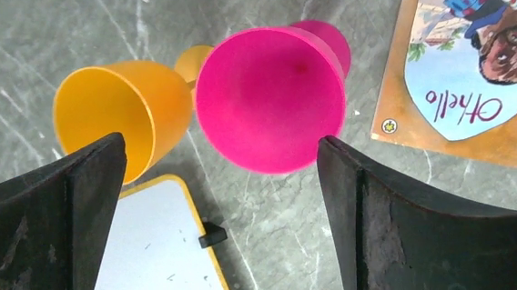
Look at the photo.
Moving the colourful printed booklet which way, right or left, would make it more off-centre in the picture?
right
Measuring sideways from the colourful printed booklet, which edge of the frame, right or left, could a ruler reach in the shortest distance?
right
